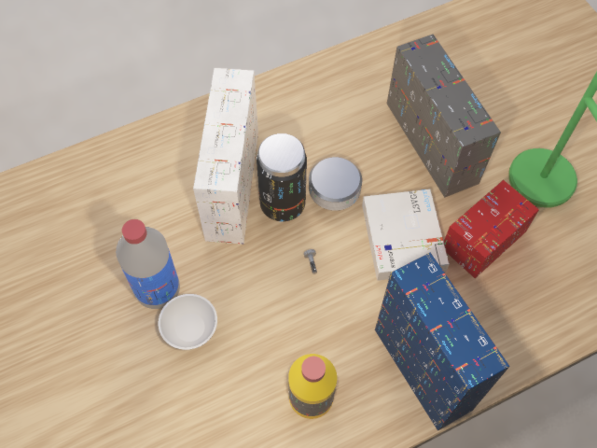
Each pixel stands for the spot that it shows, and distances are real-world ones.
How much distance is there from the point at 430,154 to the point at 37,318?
0.655m

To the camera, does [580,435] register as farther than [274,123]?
Yes

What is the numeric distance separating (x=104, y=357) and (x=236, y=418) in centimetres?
21.3

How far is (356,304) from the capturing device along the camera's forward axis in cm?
112.2

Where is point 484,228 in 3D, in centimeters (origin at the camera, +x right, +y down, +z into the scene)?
(27.4, 0.6, 110.2)

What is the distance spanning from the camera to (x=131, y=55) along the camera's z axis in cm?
215.0

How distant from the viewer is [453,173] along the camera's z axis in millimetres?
1144

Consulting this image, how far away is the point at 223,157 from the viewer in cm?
105.2

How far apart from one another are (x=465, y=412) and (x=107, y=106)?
4.631ft

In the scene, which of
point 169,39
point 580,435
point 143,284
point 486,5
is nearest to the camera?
point 143,284

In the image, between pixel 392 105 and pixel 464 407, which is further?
pixel 392 105

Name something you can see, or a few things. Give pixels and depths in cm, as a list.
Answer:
- bottle (147, 264): 99.7 cm

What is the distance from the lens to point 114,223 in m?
1.185

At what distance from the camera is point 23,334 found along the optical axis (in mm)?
1097

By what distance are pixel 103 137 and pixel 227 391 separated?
0.489 m

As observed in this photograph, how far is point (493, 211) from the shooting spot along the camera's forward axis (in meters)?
1.115

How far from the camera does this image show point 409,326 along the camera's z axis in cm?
94.8

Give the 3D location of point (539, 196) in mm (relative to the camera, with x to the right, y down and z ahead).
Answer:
(385, -44, 1197)
